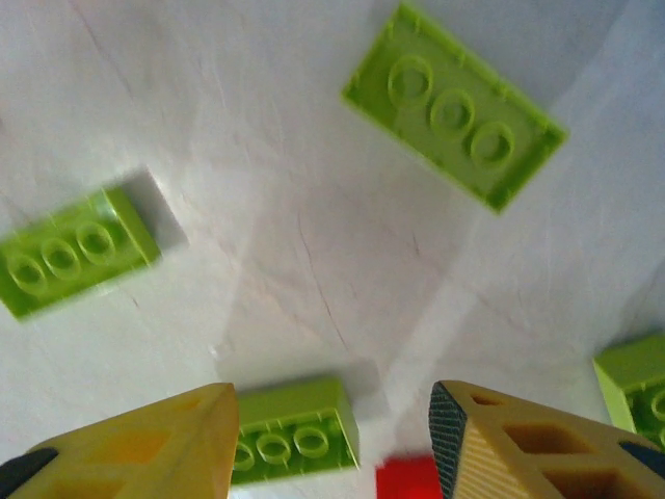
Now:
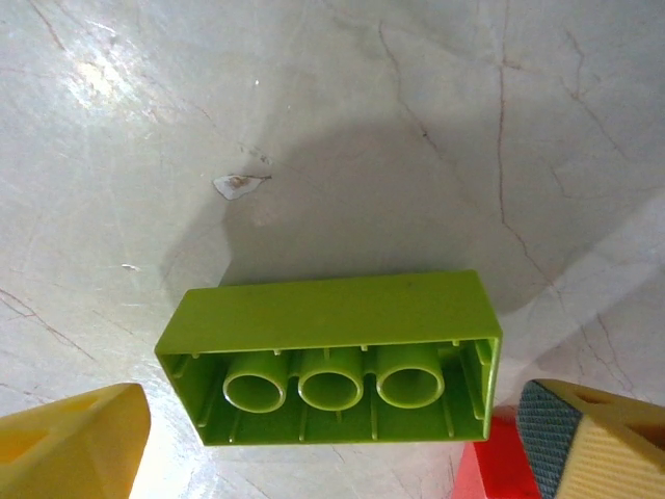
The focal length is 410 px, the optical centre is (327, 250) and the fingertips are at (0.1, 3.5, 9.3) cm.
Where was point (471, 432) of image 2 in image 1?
[348, 464]
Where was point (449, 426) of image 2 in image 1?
[337, 463]
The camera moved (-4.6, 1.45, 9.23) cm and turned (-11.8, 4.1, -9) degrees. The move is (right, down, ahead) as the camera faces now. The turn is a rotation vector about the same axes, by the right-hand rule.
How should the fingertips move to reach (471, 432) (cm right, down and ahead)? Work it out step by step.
Same point in image 1: (348, 464)
Lens distortion: small
With the camera's turn undone = (348, 464) rotated by (11.8, -4.1, 9) degrees = (293, 365)
Disparity in x = 293 - 471 = -178 px
Pixels from centre = 293 - 327 = -34 px
Depth = (focal length * move right - pixels from centre * move ahead) / disparity = (410 * (-4.6) - (-34) * 9.23) / (-178) = (-1886 - (-313.82)) / (-178) = -1572.18 / (-178) = 8.8 cm
Right of the camera = (x - centre x) * depth / focal length = (471 - 327) * 8.8 / 410 = 3.1 cm
Down from the camera = (y - centre y) * depth / focal length = (432 - 250) * 8.8 / 410 = 3.9 cm
From the fingertips = (right, down, depth) - fingertips = (3.1, 3.9, 8.8) - (0.1, 3.5, 9.3) = (3.0, 0.4, -0.5) cm
If I closed now, would that point be between the fingertips? maybe
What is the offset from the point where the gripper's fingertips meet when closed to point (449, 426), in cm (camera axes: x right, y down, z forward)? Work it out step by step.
Same point in image 1: (337, 463)
Lens distortion: small
With the camera's turn undone = (337, 463) rotated by (11.8, -4.1, 9) degrees = (283, 363)
Disparity in x = 283 - 449 = -166 px
Pixels from centre = 283 - 327 = -44 px
Depth = (focal length * move right - pixels from centre * move ahead) / disparity = (410 * (-4.6) - (-44) * 9.23) / (-166) = (-1886 - (-406.12)) / (-166) = -1479.88 / (-166) = 8.9 cm
Right of the camera = (x - centre x) * depth / focal length = (449 - 327) * 8.9 / 410 = 2.6 cm
Down from the camera = (y - centre y) * depth / focal length = (426 - 250) * 8.9 / 410 = 3.8 cm
From the fingertips = (right, down, depth) - fingertips = (2.6, 3.8, 8.9) - (0.1, 3.5, 9.3) = (2.5, 0.3, -0.4) cm
If I closed now, would that point be between the fingertips? maybe
